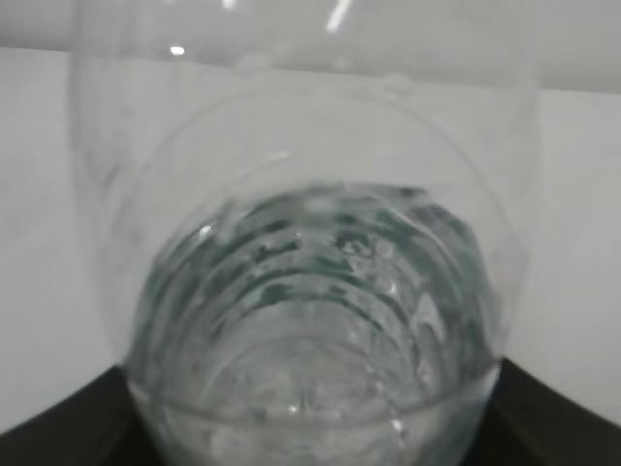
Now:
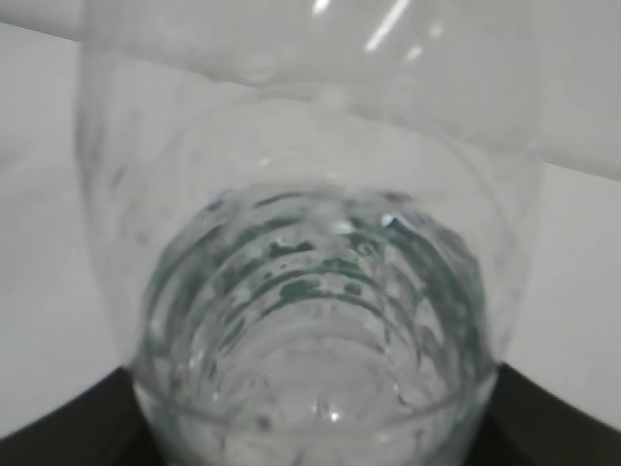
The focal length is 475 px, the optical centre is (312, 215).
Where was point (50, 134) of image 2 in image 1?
[49, 149]
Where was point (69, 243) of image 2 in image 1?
[25, 282]
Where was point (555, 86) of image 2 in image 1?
out of view
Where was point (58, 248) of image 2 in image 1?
[10, 290]
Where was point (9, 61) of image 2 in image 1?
[34, 81]
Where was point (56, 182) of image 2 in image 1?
[37, 204]
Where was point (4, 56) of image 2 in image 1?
[31, 77]
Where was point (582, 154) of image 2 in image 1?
out of view
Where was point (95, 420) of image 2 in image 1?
on the gripper
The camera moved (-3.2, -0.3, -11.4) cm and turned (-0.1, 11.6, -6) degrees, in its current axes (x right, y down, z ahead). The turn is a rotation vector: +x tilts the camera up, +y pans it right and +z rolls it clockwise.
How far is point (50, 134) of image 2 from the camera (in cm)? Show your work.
Same point in image 1: (49, 149)
Lens distortion: small
Without the rotation = (49, 149) rotated by (0.1, -11.6, 6) degrees = (-84, 101)
Shift in x = -84 - 50 = -134 px
Pixels from centre = -84 - 312 = -396 px
Depth = (focal length * move right - pixels from centre * move ahead) / shift = (475 * (-3.2) - (-396) * (-11.4)) / (-134) = (-1520 - 4514.4) / (-134) = -6034.4 / (-134) = 45.0 cm
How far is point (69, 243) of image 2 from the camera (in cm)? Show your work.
Same point in image 1: (25, 282)
Lens distortion: small
Without the rotation = (25, 282) rotated by (0.1, -11.6, 6) degrees = (-134, 251)
Shift in x = -134 - 69 = -203 px
Pixels from centre = -134 - 312 = -446 px
Depth = (focal length * move right - pixels from centre * move ahead) / shift = (475 * (-3.2) - (-446) * (-11.4)) / (-203) = (-1520 - 5084.4) / (-203) = -6604.4 / (-203) = 32.5 cm
